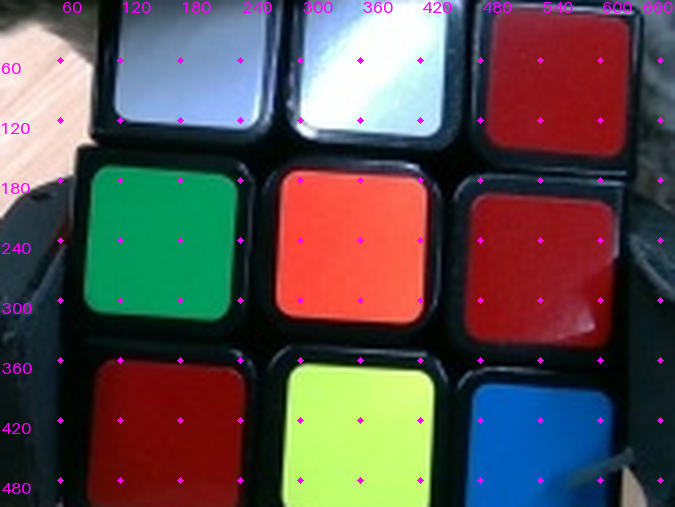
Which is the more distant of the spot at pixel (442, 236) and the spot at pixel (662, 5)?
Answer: The spot at pixel (662, 5)
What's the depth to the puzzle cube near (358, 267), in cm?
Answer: 8.8 centimeters
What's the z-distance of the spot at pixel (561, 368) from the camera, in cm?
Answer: 9.1 centimeters
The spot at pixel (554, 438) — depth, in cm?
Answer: 9.0 centimeters
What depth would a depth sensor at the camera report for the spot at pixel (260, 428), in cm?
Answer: 8.7 centimeters
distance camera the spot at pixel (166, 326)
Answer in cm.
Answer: 8.5 centimeters
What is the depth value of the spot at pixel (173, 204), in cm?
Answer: 8.5 centimeters
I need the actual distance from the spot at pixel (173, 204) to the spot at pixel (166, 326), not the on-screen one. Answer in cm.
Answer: 1.4 centimeters
